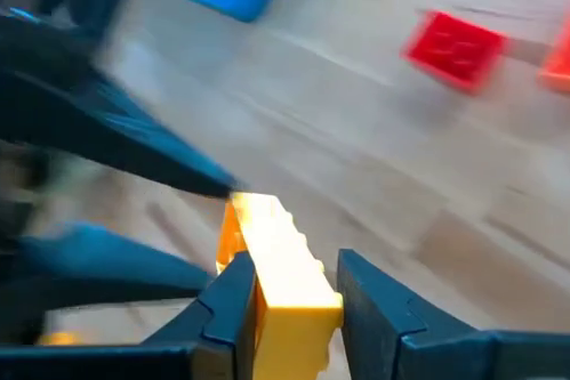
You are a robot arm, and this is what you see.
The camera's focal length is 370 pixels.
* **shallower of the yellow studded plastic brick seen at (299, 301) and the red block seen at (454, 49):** The yellow studded plastic brick.
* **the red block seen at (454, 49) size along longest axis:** 4.8 cm.
